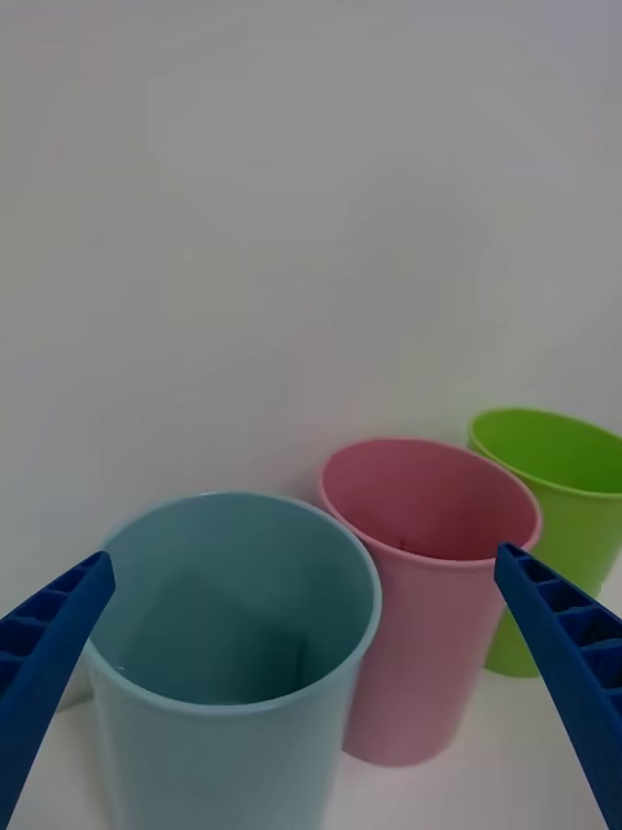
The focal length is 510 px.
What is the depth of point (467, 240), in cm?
46.9
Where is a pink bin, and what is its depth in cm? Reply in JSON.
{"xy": [433, 532], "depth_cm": 47.7}
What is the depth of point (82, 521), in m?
0.382
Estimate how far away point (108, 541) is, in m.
0.298
